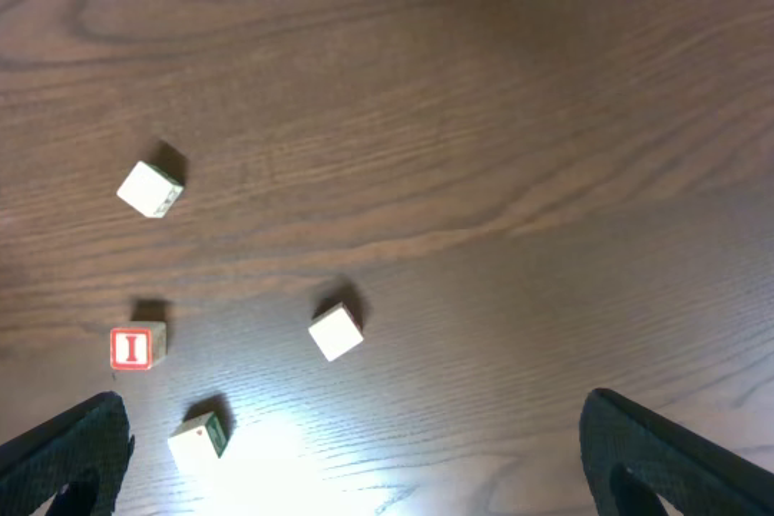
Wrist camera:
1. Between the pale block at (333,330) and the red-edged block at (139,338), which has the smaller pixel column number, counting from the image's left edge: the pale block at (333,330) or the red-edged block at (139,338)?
the red-edged block
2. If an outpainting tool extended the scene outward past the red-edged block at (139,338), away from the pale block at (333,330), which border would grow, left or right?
left
